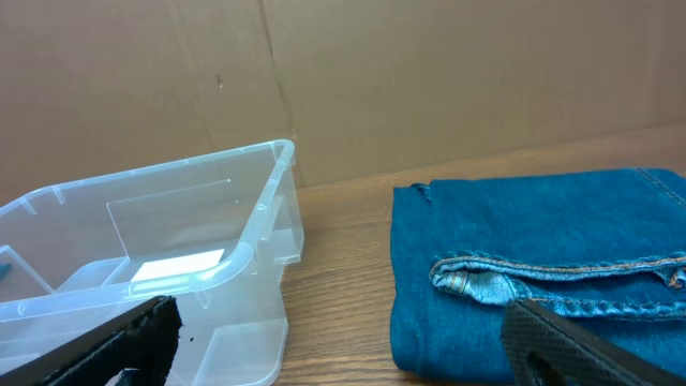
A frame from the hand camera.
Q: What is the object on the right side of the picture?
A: It is a folded piece of blue denim.
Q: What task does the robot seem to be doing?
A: It seems to be handling a folded piece of clothing on a table, perhaps to fold it or put it away.
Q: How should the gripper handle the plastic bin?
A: Grip the rim gently, without squeezing hard.
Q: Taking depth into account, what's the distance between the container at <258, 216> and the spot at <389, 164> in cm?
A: Approx. 38.2 cm
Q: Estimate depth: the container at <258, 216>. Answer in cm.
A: Approx. 28.1 cm
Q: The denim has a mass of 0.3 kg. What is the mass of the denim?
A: 0.3 kg
